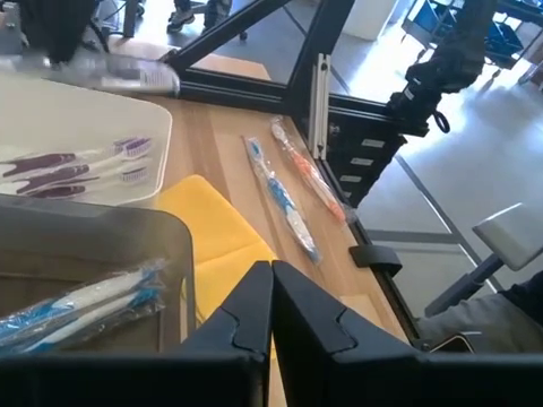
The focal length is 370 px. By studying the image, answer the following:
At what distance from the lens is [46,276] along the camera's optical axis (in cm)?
26.9

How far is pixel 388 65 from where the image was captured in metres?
3.886

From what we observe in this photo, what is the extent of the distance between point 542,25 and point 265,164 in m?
5.224

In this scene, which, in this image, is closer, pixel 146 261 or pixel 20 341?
pixel 20 341

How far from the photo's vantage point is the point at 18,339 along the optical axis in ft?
0.676

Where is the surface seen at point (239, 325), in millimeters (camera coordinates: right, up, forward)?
(-6, -22, 66)

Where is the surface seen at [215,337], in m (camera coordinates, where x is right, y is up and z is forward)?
(-0.009, -0.022, 0.060)

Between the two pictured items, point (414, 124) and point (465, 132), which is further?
point (465, 132)

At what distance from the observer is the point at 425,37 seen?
13.258 ft

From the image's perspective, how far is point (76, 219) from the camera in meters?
0.250

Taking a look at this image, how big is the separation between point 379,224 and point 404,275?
1.042 feet

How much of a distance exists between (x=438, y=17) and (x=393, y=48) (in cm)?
52.5

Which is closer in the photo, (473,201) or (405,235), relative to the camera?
(405,235)

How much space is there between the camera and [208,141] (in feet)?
1.555

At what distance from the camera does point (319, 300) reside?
0.078 meters

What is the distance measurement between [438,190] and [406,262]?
2.733 feet

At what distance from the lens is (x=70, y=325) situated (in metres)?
0.223

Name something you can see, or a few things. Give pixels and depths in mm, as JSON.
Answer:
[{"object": "white tray", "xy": [48, 119], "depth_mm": 330}]
